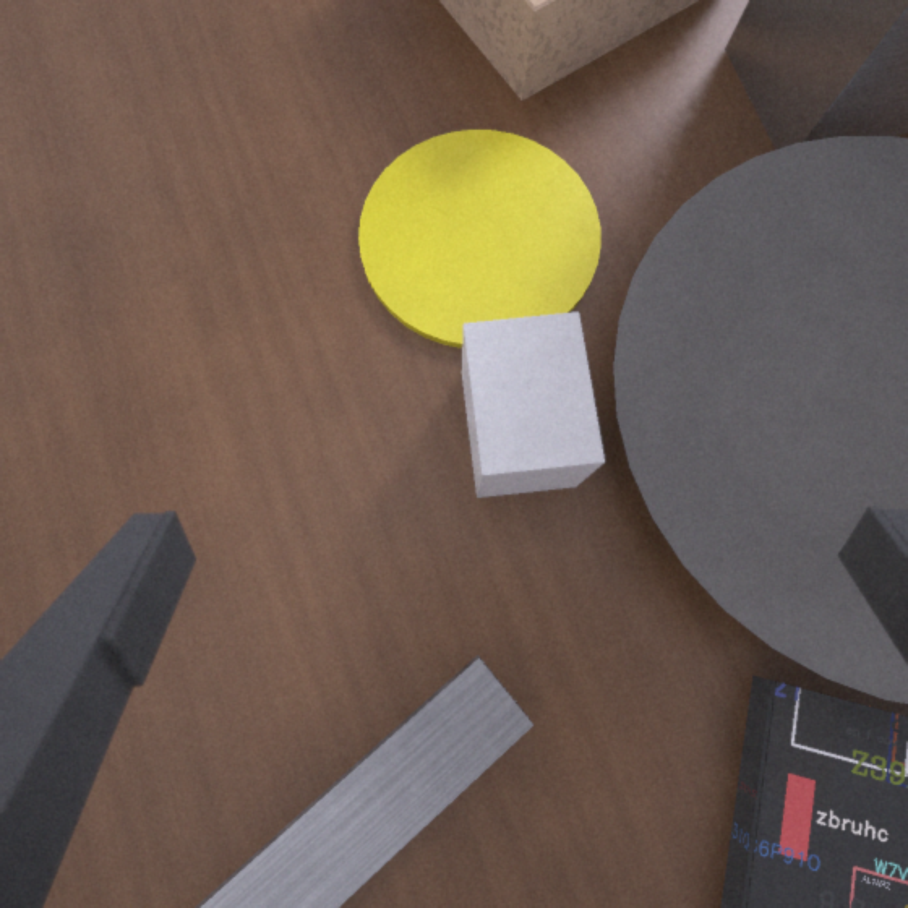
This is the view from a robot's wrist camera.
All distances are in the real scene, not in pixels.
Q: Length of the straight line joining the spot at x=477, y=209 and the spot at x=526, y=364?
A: Roughly 8 centimeters.
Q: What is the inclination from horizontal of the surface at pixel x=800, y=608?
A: Roughly 26°.
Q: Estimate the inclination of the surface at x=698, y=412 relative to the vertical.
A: Roughly 67°.
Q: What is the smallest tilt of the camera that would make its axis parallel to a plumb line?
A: Roughly 13°.
